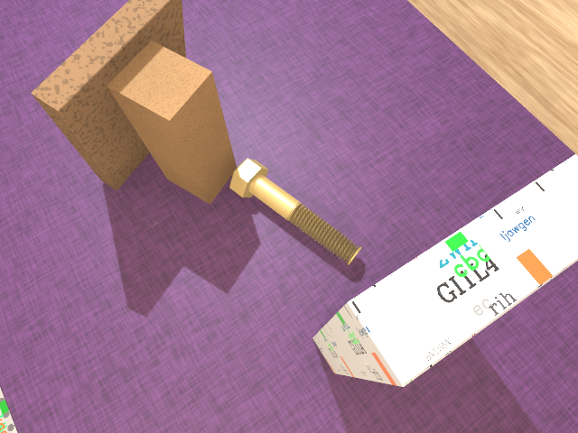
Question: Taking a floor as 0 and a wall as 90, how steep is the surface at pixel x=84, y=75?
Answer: About 14 deg.

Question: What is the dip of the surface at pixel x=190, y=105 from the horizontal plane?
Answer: About 89 deg.

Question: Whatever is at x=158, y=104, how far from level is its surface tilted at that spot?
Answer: About 0 deg.

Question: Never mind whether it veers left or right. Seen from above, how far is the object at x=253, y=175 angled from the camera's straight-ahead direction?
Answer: About 52 deg.

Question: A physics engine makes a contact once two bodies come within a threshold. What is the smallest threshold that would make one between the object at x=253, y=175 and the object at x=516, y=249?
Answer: About 32 mm.

